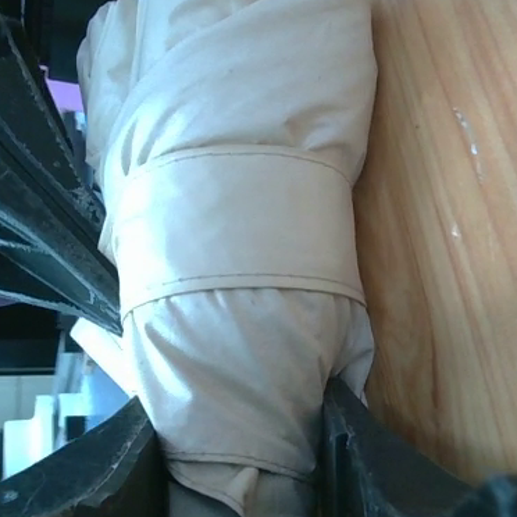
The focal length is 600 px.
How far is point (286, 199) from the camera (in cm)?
11.8
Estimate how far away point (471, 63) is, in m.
0.115
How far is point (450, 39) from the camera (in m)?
0.120
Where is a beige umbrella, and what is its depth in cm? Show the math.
Pixel: (228, 71)
Edges: (122, 314), (366, 314)
Apparent size = 366 - 122 = 244 px
Actual size ≈ 5.1 cm
Depth = focal length * actual size / apparent size = 600 * 5.1 / 244 = 12.5 cm
